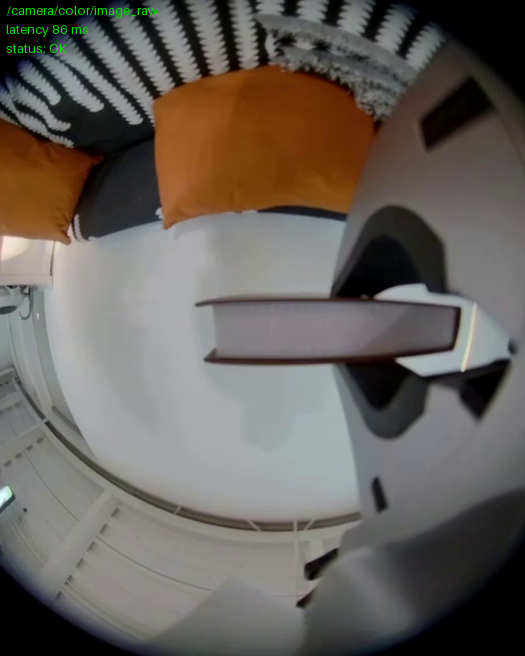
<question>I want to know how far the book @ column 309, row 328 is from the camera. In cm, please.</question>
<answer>8.5 cm.</answer>
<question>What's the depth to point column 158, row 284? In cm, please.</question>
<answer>47.3 cm.</answer>
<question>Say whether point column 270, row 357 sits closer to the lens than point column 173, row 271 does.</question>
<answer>Yes.</answer>
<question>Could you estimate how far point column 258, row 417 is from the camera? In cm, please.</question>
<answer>54.2 cm.</answer>
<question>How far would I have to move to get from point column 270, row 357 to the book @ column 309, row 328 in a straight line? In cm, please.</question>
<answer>2.9 cm.</answer>
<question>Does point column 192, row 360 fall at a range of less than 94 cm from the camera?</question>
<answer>Yes.</answer>
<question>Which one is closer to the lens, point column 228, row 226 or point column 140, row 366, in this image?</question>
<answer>Point column 228, row 226.</answer>
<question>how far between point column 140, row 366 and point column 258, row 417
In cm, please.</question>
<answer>52.2 cm.</answer>
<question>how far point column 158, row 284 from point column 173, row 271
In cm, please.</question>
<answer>7.7 cm.</answer>
